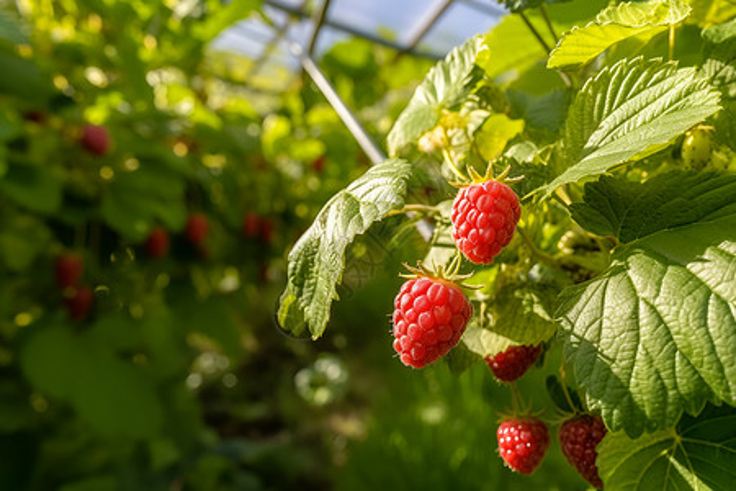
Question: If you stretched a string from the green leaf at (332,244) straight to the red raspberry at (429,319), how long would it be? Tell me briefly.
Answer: ~3 centimetres

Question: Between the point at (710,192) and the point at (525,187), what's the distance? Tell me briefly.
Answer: About 4 centimetres, straight-line.

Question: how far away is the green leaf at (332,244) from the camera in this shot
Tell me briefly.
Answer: I'd say 24 centimetres.

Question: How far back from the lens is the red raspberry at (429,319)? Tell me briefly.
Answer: Close to 24 centimetres.

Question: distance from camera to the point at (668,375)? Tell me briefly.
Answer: 22 centimetres.

